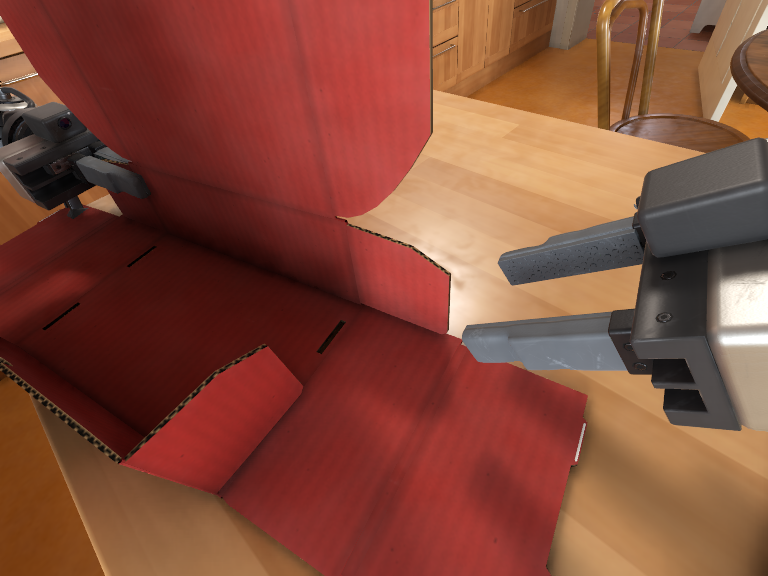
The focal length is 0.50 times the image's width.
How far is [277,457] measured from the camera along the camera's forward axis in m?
0.230

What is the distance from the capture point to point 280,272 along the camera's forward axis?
33.5cm

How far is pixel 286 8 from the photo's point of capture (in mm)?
177

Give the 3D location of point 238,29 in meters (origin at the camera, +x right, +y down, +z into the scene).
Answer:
(-0.072, -0.128, 0.197)

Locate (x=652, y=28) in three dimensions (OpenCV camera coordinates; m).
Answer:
(0.816, -0.788, 1.203)

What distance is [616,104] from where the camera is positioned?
2.386m

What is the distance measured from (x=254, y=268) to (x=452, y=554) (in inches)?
10.25

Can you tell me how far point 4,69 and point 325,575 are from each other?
151.9cm

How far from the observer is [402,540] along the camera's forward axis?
195mm

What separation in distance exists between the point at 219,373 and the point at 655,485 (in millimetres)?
225

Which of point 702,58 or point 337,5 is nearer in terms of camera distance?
point 337,5

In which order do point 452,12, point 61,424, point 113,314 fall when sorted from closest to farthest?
point 61,424 → point 113,314 → point 452,12

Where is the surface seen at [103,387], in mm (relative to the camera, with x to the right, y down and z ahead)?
(-197, 70, 278)

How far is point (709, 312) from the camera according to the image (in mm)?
120

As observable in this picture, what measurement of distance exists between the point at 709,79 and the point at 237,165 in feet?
9.755

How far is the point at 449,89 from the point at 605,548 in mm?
2732

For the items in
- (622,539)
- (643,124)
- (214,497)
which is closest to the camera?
(622,539)

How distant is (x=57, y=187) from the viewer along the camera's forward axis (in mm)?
378

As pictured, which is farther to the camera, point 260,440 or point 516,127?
point 516,127

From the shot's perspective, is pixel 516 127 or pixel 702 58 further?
pixel 702 58

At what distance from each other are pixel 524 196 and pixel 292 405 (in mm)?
287

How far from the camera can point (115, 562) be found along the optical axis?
206 millimetres

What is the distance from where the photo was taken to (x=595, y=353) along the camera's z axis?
0.526 feet
